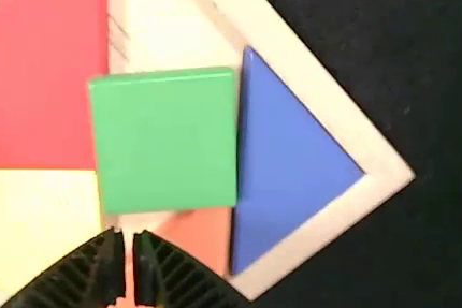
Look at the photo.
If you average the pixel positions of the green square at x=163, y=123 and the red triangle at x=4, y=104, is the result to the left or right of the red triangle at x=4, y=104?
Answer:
Right
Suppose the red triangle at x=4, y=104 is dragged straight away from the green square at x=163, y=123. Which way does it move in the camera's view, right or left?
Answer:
Left
